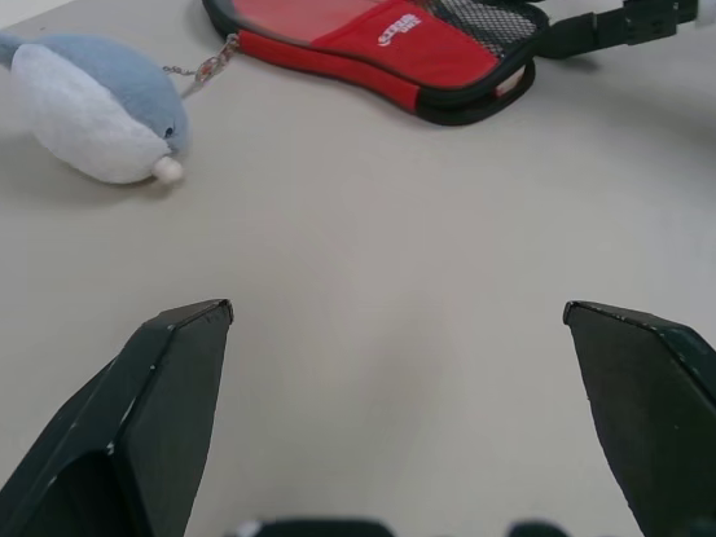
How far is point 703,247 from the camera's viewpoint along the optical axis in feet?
0.825

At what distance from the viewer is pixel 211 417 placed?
90 mm

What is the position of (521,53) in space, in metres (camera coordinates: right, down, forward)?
(0.094, -0.125, 0.295)

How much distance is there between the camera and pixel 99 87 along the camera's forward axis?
217 millimetres

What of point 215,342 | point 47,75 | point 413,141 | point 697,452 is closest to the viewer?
point 697,452

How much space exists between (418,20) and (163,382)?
314mm

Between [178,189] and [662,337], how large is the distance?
24.2cm

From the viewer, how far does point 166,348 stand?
7.2cm

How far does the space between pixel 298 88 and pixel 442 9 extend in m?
0.107

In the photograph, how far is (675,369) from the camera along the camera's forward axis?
0.070 metres

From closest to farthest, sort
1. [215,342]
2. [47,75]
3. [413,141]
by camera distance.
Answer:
[215,342] → [47,75] → [413,141]

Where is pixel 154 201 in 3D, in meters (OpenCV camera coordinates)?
(-0.104, -0.035, 0.262)

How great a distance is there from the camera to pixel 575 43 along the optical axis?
1.031 ft

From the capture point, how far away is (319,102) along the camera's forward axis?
1.042ft

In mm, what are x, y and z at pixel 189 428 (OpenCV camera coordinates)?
(-26, 25, 77)

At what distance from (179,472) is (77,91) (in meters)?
0.199

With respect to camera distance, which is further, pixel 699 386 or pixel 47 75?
pixel 47 75

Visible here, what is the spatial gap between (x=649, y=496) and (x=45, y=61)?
25.3cm

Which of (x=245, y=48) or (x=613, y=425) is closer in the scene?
(x=613, y=425)

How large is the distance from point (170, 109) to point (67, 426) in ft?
0.672

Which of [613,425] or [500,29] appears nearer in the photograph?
[613,425]

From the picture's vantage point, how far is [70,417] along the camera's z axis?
0.203 ft

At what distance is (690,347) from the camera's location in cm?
7.1
